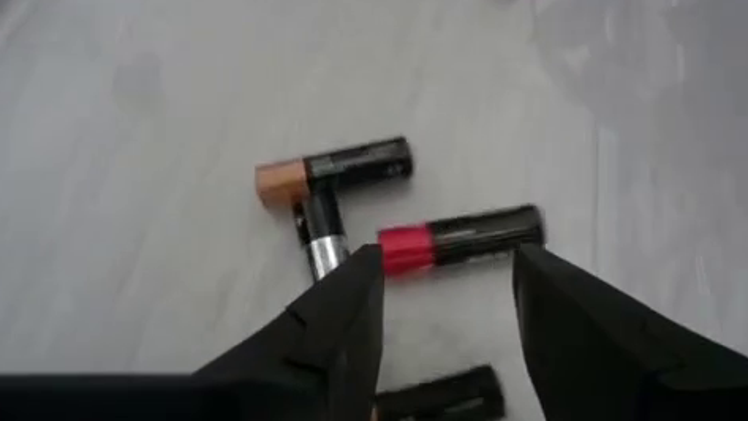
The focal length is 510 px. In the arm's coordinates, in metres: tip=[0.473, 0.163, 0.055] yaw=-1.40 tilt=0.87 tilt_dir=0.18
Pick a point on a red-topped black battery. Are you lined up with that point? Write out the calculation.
Red-topped black battery: at (454, 239)
Going straight down, the gripper lands at: (434, 321)
Gap right in the picture ≈ 0.007 m
Gap up in the picture ≈ 0.020 m
Picture right, in the arm's axes = (cos(yaw), sin(yaw)) = (cos(-1.40), sin(-1.40)) = (0.170, -0.985)
Picture up, in the arm's axes = (-sin(yaw), cos(yaw)) = (0.985, 0.170)
Move = gap right × picture right + gap up × picture up = 0.007 × (0.170, -0.985) + 0.020 × (0.985, 0.170) = (0.021, -0.003) m
Target = tip + move = (0.473, 0.163) + (0.021, -0.003) = (0.494, 0.160) m
Length of the move = √(0.021² + (-0.003)²) = 0.021 m
Lined up (within 0.02 m)? 0.021 ≥ 0.02, so no
